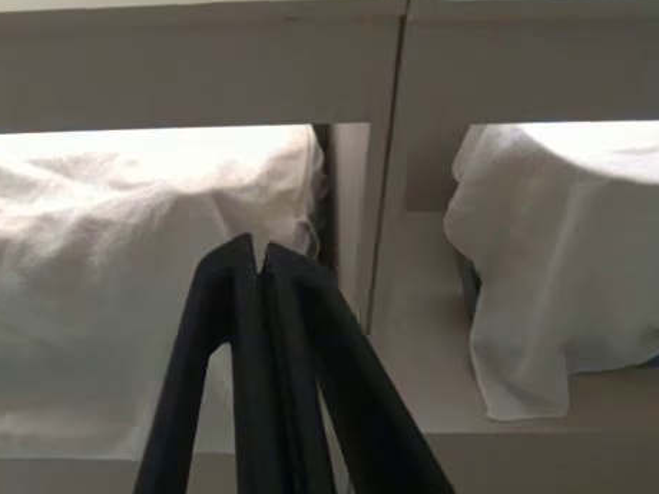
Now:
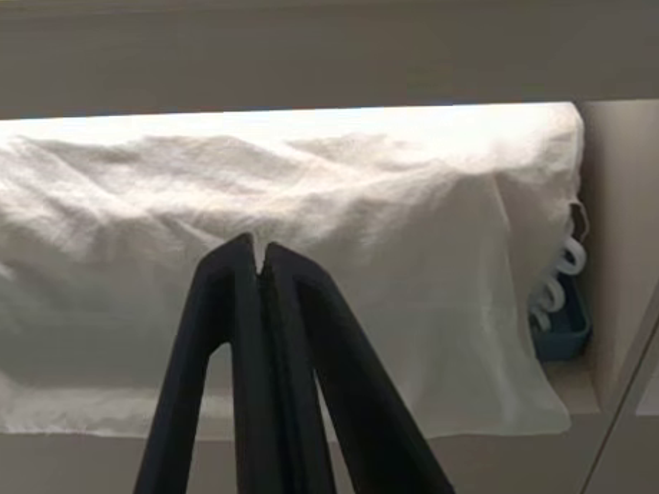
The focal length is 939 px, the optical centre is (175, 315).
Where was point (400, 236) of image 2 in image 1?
[124, 255]
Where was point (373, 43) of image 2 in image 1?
out of view
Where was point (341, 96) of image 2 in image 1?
out of view
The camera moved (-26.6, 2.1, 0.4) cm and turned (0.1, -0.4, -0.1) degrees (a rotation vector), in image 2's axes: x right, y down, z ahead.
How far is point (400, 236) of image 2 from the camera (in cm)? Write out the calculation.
Match in image 1: (124, 255)
Lens distortion: small
Corrected for the turn = (124, 255) rotated by (-0.1, 0.4, 0.1) degrees = (131, 257)
Disparity in x = 131 − 400 = -269 px
Pixels from centre = 131 − 175 = -44 px
Depth = (focal length × move right − pixels from centre × move ahead) / disparity = (939 × (-26.6) − (-44) × 0.4) / (-269) = (-24977.4 − (-17.6)) / (-269) = -24959.8 / (-269) = 92.8 cm
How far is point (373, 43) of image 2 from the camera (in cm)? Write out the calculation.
Match in image 1: out of view, so can't triangulate
Estimated depth ≈ 65.7 cm
